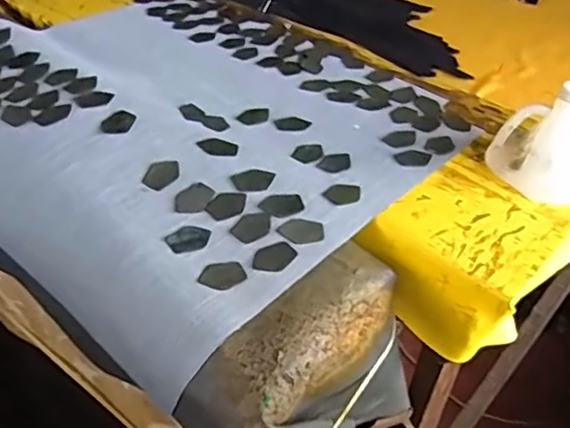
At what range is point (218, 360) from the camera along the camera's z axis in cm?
65.2

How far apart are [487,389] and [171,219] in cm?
72.8

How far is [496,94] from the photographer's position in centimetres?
111.1

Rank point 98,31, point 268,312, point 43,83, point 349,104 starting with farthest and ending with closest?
point 98,31 → point 349,104 → point 43,83 → point 268,312

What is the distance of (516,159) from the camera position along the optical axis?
90.0 centimetres

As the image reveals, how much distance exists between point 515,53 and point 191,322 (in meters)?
0.899

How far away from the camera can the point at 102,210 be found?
2.469ft

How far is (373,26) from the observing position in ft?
4.276

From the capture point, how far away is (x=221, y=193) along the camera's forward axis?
0.802 m

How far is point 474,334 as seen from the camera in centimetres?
77.0

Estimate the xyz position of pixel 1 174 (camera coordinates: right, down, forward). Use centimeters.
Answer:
(-38.0, -5.3, 80.4)

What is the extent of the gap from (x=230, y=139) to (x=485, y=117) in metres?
0.440

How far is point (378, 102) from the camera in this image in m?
1.048

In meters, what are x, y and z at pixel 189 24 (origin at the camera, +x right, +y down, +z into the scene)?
(-0.194, -0.385, 1.238)

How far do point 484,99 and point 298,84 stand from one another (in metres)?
0.326

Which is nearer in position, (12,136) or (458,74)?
(12,136)

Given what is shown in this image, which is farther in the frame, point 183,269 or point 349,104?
point 349,104

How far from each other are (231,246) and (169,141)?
0.203 m

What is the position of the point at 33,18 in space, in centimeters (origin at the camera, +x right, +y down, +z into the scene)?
(-51.4, -39.9, 123.0)

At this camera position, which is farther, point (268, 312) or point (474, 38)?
point (474, 38)

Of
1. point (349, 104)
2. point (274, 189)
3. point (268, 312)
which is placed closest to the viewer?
point (268, 312)

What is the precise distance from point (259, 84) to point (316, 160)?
0.236m

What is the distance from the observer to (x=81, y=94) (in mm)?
910
